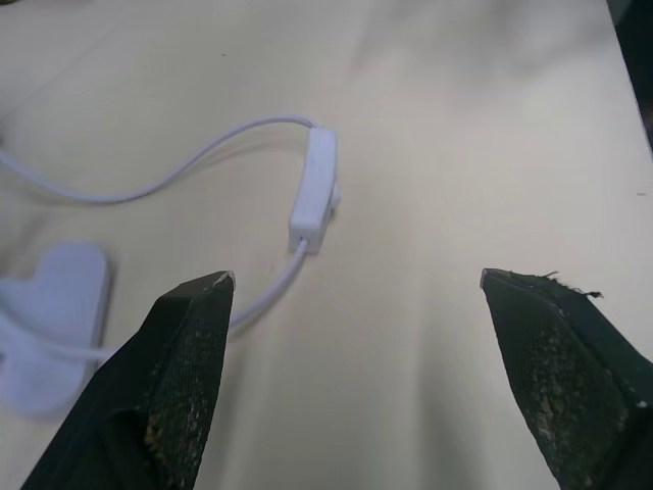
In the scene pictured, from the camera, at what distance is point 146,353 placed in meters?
0.065

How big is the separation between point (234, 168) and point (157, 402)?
0.169 meters

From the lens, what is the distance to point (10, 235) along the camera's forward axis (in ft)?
0.649

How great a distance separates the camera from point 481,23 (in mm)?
294

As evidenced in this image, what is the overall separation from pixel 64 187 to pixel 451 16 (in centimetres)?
29.0

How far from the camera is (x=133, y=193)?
20.7cm

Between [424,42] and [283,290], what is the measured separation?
21.7 cm

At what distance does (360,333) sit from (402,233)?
0.052 m

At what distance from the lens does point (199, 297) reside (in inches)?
3.20

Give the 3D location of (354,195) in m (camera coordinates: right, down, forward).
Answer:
(0.014, -0.025, 0.198)

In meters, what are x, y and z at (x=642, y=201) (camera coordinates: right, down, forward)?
(0.148, -0.021, 0.187)

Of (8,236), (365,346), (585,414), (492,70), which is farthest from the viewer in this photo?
(492,70)

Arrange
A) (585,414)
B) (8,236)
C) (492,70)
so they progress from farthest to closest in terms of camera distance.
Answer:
1. (492,70)
2. (8,236)
3. (585,414)

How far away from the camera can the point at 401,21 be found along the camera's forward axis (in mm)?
302

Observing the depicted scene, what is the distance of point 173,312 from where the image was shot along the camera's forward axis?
0.245 ft

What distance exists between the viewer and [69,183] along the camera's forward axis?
0.217 metres

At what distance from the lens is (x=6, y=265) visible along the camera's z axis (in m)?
0.188

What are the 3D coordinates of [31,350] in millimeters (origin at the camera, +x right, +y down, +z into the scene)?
(-107, 38, 143)

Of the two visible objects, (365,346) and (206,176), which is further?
(206,176)

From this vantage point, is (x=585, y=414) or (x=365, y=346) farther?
(x=365, y=346)

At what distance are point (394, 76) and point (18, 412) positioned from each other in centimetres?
25.9

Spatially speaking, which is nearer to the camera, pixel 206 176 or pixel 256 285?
pixel 256 285

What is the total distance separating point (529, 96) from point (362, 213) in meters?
0.137
